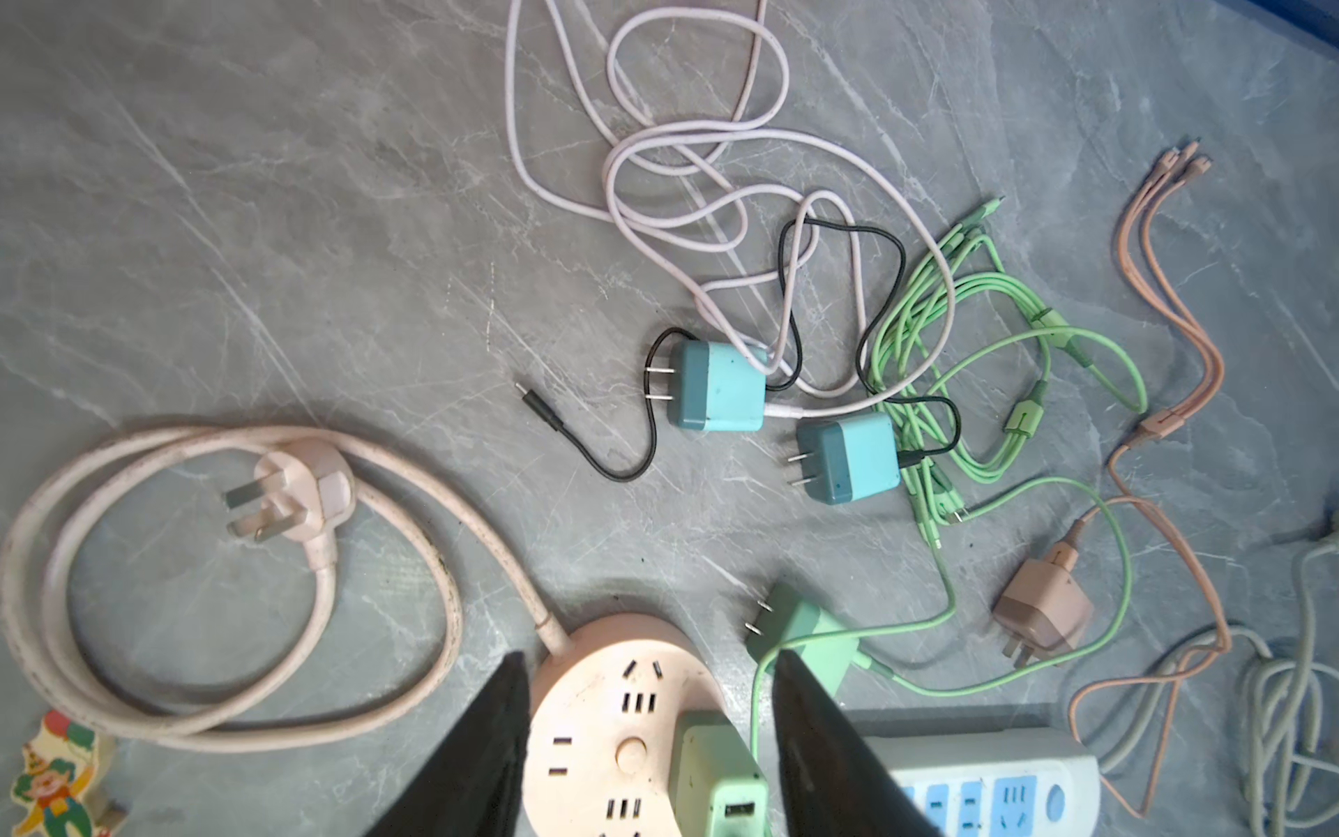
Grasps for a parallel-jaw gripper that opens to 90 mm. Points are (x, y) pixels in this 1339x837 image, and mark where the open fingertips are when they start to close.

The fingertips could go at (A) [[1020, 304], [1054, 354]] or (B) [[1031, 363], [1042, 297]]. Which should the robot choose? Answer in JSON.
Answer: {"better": "B", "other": "too_narrow"}

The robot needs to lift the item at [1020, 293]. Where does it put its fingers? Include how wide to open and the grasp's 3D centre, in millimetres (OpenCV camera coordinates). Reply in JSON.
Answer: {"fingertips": [[1033, 382], [1065, 311]], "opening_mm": 53, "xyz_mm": [264, -39, 311]}

